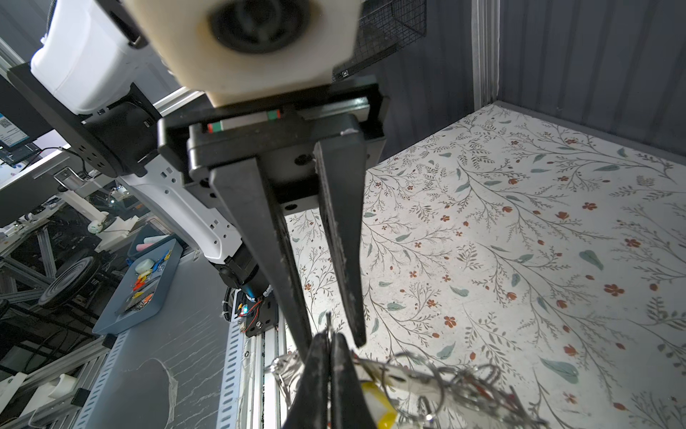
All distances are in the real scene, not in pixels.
Between the point at column 511, row 287 and the point at column 494, row 38, the distance is 0.64 meters.
The actual distance between the point at column 49, row 39 and the point at column 614, row 274 is close to 0.67 meters.
The estimated distance from the point at column 118, row 39 to the point at column 435, row 323 is 0.46 meters.
Measured from the camera, the point at column 118, row 39 is 0.17 meters away.
